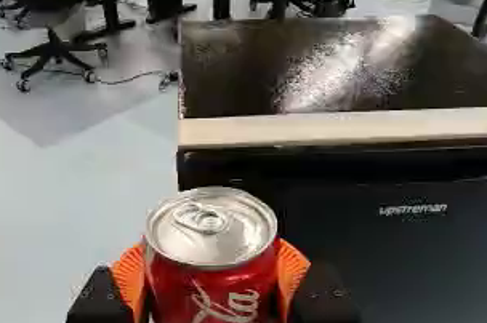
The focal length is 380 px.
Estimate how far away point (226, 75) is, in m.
0.488
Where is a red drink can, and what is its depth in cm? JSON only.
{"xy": [209, 239], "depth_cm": 15.7}
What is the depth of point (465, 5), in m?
3.072
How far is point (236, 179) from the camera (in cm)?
35.6
